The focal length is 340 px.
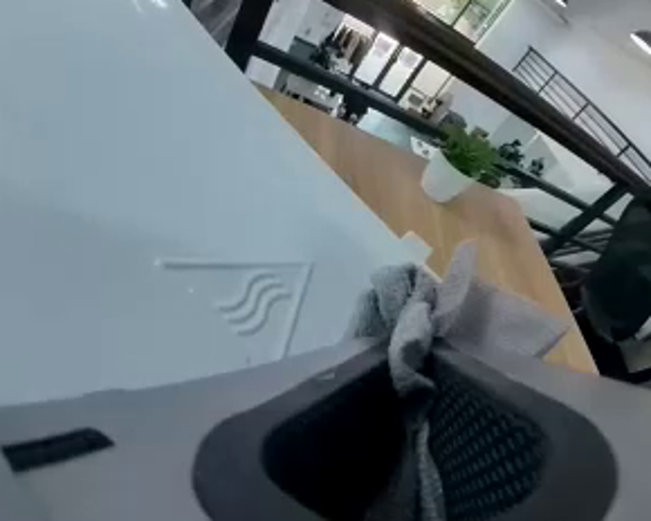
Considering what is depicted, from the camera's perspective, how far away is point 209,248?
14.1 cm

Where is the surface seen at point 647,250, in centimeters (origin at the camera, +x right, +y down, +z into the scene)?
(128.3, 3.7, 100.7)

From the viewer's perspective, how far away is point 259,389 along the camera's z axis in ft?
0.26

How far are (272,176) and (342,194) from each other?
0.04 m

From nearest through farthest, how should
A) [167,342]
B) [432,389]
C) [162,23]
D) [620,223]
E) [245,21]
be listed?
[432,389], [167,342], [162,23], [245,21], [620,223]

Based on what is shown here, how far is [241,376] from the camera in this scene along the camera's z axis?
0.271ft

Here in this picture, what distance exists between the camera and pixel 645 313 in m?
1.11

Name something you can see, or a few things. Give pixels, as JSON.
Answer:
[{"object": "cloth", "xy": [420, 311]}]

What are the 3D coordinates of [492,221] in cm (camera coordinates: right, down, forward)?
(40.5, -8.4, 76.4)

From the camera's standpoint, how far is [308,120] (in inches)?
26.24

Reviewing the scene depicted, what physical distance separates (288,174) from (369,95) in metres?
0.72

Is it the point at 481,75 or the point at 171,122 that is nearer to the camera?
the point at 171,122

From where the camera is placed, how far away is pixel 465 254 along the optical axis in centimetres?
11.7

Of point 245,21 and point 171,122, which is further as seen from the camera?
point 245,21

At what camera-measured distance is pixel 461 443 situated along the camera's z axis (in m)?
0.09

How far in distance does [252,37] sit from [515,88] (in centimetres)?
67.3

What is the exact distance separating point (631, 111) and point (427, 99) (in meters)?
4.67

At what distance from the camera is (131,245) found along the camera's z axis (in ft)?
0.44
